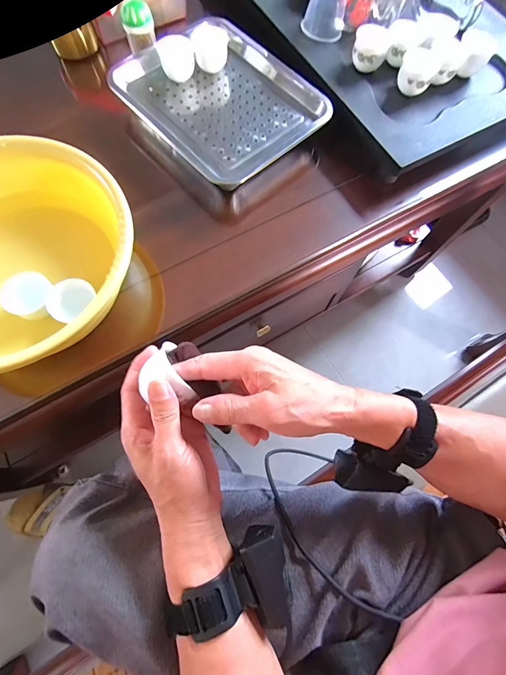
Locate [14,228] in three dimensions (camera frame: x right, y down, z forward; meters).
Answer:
(-0.308, -0.141, 0.438)

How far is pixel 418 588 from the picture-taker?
0.311 metres

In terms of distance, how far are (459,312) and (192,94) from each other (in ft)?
3.039

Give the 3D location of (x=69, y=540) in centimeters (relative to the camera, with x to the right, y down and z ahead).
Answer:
(-16.0, 17.7, 29.5)

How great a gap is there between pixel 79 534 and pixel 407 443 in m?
0.295

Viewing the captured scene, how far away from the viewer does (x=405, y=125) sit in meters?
0.504

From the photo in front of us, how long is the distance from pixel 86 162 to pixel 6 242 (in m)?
0.147

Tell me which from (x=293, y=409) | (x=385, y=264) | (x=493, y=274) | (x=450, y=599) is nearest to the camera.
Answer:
(x=293, y=409)

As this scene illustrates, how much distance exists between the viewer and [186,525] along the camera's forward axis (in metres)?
0.271

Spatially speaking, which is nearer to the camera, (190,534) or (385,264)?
(190,534)

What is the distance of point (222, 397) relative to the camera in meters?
0.272

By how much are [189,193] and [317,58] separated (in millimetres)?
295

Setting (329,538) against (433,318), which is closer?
(329,538)

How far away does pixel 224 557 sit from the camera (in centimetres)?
28.9

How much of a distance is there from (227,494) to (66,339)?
0.246m

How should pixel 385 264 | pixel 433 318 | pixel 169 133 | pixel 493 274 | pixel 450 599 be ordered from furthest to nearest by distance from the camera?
pixel 493 274, pixel 433 318, pixel 385 264, pixel 169 133, pixel 450 599

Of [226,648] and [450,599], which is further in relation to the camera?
[450,599]

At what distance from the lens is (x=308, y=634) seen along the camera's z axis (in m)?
0.299

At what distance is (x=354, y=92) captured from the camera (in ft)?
1.701

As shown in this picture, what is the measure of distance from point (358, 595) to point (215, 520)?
5.69 inches

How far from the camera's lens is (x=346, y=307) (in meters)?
1.054

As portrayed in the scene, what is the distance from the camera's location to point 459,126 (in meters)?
0.505

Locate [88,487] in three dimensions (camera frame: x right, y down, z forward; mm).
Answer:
(-167, 152, 344)
